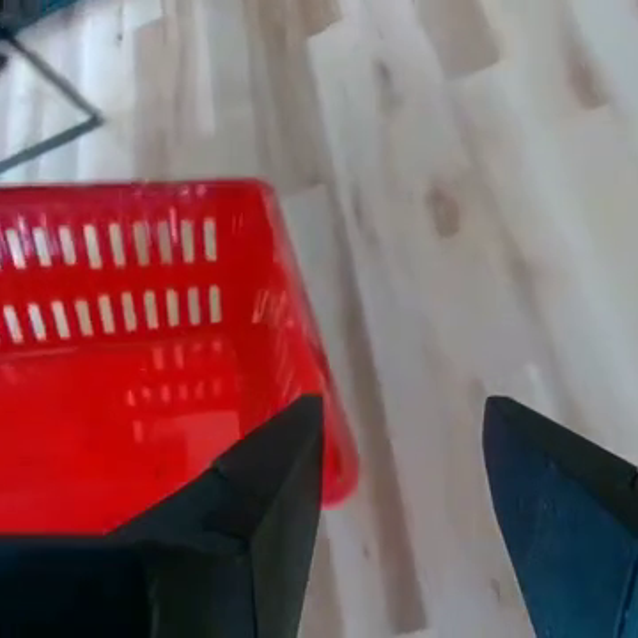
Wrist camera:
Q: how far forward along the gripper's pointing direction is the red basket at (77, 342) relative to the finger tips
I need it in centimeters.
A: Around 19.9 centimeters
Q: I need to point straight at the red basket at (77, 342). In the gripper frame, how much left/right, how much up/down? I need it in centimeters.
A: Left: 17.0 centimeters, down: 6.3 centimeters
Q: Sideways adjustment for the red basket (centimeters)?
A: Left: 17.0 centimeters
